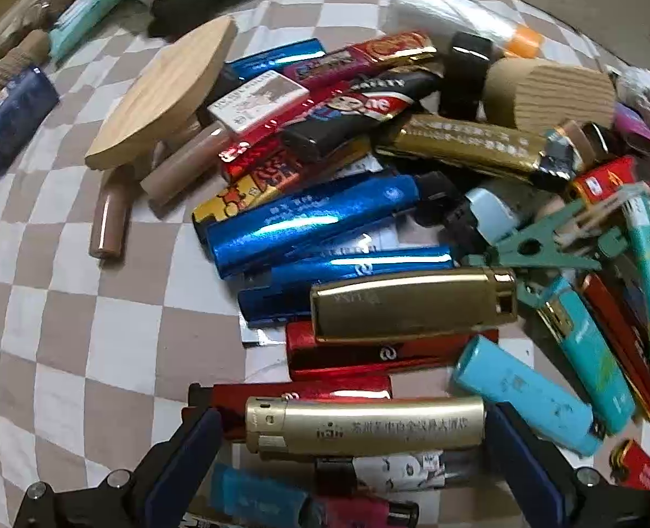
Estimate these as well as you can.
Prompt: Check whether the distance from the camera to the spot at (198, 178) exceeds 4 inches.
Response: Yep.

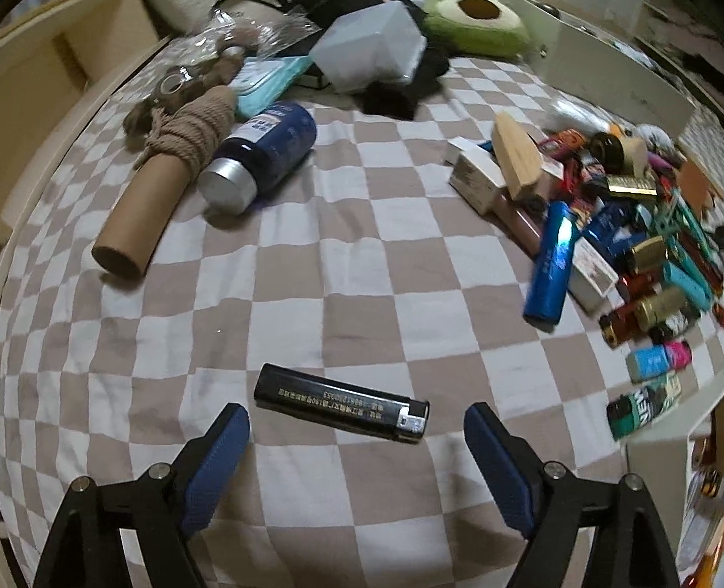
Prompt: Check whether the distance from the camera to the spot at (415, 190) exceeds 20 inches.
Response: Nope.

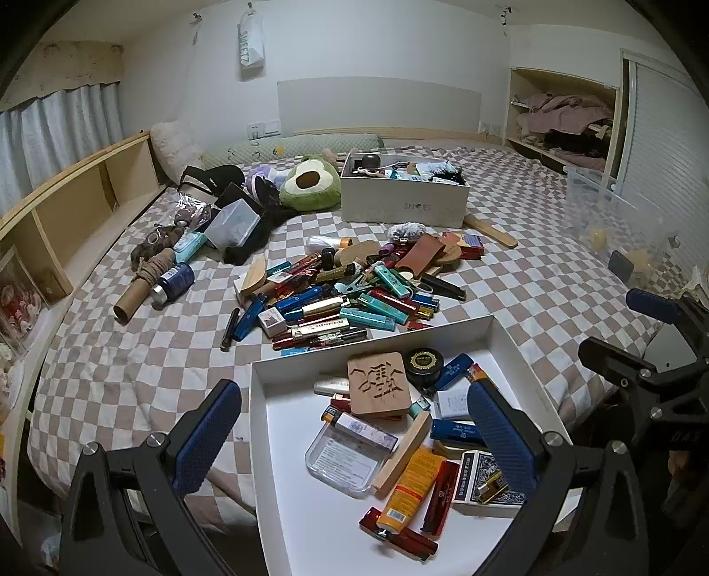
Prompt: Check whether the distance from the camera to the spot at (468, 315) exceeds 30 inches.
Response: Nope.

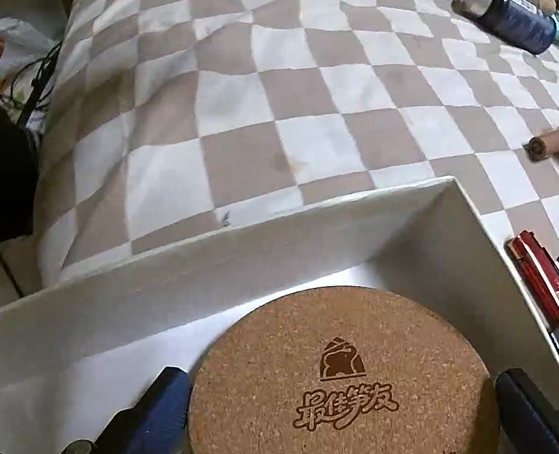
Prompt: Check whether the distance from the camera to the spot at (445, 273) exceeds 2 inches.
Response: Yep.

